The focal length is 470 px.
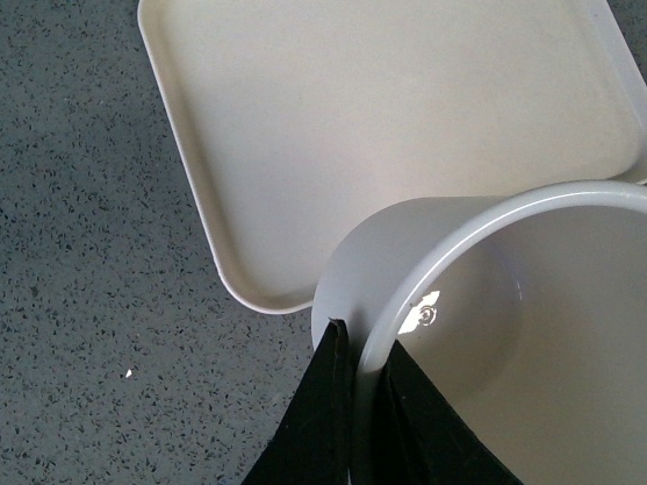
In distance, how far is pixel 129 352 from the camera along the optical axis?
24.1cm

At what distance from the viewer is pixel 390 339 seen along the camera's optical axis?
0.08 meters

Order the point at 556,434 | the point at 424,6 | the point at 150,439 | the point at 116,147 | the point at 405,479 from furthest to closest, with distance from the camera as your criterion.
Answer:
the point at 424,6
the point at 116,147
the point at 150,439
the point at 556,434
the point at 405,479

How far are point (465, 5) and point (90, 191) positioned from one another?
0.883ft

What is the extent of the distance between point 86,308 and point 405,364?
21.2 cm

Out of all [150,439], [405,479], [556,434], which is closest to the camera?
[405,479]

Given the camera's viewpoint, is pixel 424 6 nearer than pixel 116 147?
No

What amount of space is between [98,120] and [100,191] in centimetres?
4.3

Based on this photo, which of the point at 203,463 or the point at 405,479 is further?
the point at 203,463

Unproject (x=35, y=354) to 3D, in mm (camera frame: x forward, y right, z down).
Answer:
(233, -149, 58)

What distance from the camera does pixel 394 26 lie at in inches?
11.93

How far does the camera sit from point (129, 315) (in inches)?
9.62

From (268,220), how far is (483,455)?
0.21m

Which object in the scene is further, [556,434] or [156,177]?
[156,177]

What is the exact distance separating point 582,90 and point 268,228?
23.2 centimetres

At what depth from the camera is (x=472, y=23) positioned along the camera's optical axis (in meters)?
0.31

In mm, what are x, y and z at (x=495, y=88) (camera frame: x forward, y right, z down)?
(305, 112, -100)

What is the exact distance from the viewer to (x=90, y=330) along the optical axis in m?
0.24

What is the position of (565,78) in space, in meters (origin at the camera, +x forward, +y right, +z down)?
(0.315, 0.163, -0.111)

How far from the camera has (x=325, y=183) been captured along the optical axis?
0.903 feet

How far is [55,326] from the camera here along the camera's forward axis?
0.779ft

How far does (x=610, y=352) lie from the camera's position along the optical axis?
137mm
